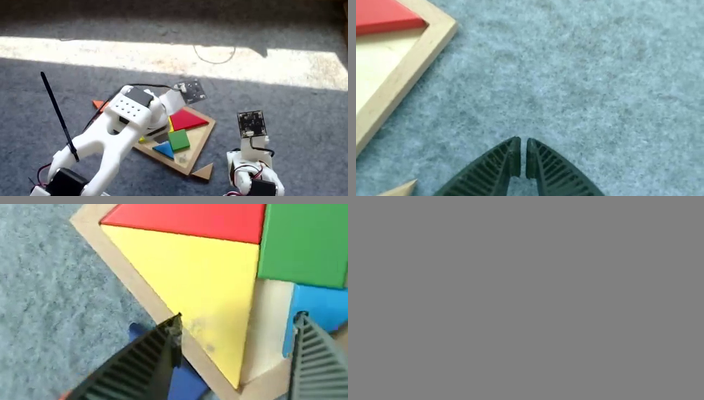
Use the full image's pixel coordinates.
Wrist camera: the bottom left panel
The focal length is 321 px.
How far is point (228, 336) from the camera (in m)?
0.146
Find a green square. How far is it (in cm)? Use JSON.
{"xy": [308, 237], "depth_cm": 12.9}
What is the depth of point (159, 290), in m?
0.145
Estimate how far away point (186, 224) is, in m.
0.136
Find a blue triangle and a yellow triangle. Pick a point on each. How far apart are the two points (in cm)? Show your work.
Blue triangle: at (329, 305), depth ≈ 13.5 cm
Yellow triangle: at (194, 280), depth ≈ 14.1 cm
Difference across the image ≈ 5.8 cm
Depth difference = 14.1 - 13.5 = 0.6 cm
Distance = sqrt(difference across the image^2 + depth difference^2) = sqrt(5.8^2 + 0.6^2) = 5.8 cm
